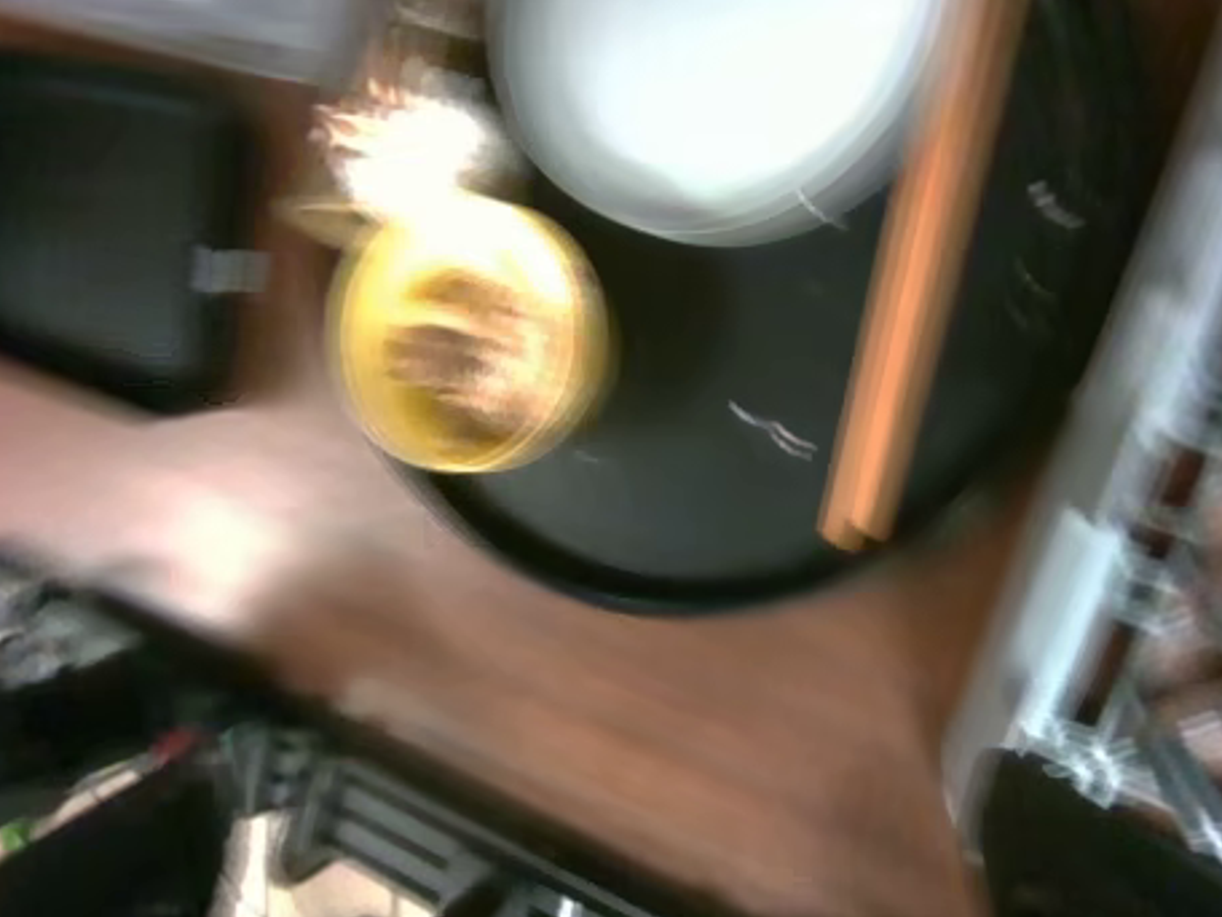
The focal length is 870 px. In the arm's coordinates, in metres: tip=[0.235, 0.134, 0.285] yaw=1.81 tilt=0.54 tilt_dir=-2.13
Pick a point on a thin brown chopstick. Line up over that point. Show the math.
Thin brown chopstick: pixel (928, 223)
Spot straight below the gripper: (860, 523)
Error right in the image ≈ 0.024 m
Error up in the image ≈ 0.121 m
Image right, in the arm's axes = (cos(yaw), sin(yaw)) = (cos(1.81), sin(1.81)) = (-0.237, 0.972)
Image up, in the arm's axes = (-sin(yaw), cos(yaw)) = (-0.972, -0.237)
Move = error right × image right + error up × image up = 0.024 × (-0.237, 0.972) + 0.121 × (-0.972, -0.237) = (-0.123, -0.005) m
Target = tip + move = (0.235, 0.134) + (-0.123, -0.005) = (0.112, 0.129) m
Distance to move = √((-0.123)² + (-0.005)²) = 0.123 m
Lined up before moving (within 0.02 m)? 0.123 ≥ 0.02, so no
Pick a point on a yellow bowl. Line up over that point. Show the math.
Yellow bowl: pixel (486, 237)
Spot straight below the gripper: (860, 523)
Error right in the image ≈ -0.162 m
Error up in the image ≈ 0.125 m
Image right, in the arm's axes = (cos(yaw), sin(yaw)) = (cos(1.81), sin(1.81)) = (-0.237, 0.972)
Image up, in the arm's axes = (-sin(yaw), cos(yaw)) = (-0.972, -0.237)
Move = error right × image right + error up × image up = -0.162 × (-0.237, 0.972) + 0.125 × (-0.972, -0.237) = (-0.083, -0.187) m
Target = tip + move = (0.235, 0.134) + (-0.083, -0.187) = (0.152, -0.053) m
Distance to move = √((-0.083)² + (-0.187)²) = 0.205 m
Lined up before moving (within 0.02 m)? 0.205 ≥ 0.02, so no
